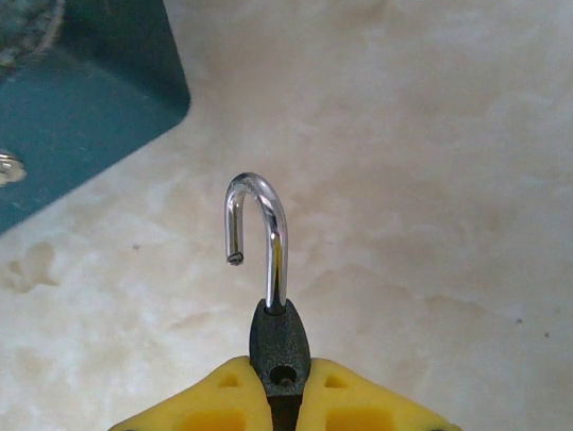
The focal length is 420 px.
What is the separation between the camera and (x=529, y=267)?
13.5 cm

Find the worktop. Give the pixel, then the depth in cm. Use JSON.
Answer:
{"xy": [442, 128], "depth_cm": 15.3}

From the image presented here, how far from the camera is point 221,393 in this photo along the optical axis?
0.074 m

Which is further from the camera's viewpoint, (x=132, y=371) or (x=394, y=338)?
(x=132, y=371)

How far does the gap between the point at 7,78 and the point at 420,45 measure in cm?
14.7

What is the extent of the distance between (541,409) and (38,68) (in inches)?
7.63

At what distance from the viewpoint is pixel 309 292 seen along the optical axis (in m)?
0.163

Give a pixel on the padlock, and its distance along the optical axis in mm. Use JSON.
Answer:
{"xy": [276, 340], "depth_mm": 90}

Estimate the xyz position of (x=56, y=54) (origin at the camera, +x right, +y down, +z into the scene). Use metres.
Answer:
(-0.075, -0.053, 0.135)

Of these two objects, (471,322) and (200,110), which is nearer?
(471,322)

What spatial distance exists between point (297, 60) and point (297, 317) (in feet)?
0.407

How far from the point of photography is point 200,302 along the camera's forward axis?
0.182 metres

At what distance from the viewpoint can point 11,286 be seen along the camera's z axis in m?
0.236

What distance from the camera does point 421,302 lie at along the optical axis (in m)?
0.146

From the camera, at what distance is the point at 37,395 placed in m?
0.214

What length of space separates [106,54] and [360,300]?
0.418 ft

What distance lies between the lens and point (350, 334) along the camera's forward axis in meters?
0.154

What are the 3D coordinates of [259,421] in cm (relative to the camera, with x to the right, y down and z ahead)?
(-0.4, 3.3, 6.5)

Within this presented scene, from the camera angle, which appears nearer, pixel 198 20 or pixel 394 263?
pixel 394 263
